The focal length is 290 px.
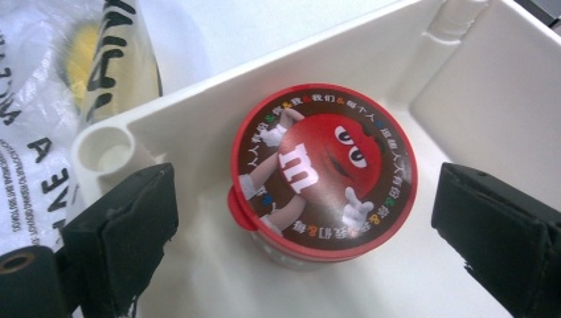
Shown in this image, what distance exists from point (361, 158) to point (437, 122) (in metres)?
0.120

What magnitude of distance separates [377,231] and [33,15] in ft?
0.882

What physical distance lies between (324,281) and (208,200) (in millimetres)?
77

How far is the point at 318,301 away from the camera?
0.147 metres

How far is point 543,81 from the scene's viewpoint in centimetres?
13.1

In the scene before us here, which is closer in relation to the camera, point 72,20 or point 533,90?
point 533,90

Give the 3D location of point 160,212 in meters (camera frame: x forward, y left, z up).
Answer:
(0.075, 0.031, -0.014)

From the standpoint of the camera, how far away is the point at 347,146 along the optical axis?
98mm

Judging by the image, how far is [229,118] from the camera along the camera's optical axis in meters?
0.120

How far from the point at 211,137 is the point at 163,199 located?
2.00 inches

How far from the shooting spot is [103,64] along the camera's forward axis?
135 mm

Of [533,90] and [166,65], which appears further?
[166,65]

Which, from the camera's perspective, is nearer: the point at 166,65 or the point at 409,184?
the point at 409,184

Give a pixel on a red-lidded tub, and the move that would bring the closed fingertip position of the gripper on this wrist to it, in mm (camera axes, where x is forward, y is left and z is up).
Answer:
(324, 171), offset (-19, -6, 2)

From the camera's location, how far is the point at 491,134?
16.1 cm

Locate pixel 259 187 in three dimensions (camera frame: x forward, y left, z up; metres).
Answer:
(0.093, 0.006, -0.009)

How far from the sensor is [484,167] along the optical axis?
0.172 m

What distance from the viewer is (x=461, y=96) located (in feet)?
0.547
